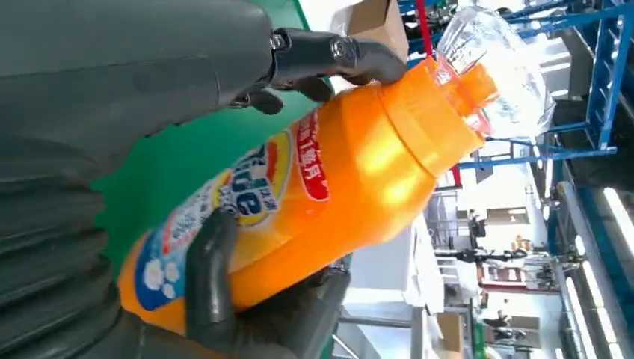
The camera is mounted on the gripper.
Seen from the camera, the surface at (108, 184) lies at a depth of 30.9 centimetres.
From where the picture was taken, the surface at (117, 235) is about 30.8 centimetres away.
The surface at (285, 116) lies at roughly 61.7 centimetres from the camera.
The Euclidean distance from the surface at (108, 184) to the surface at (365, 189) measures 26.2 centimetres.
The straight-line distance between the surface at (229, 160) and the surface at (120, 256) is 19.6 centimetres.
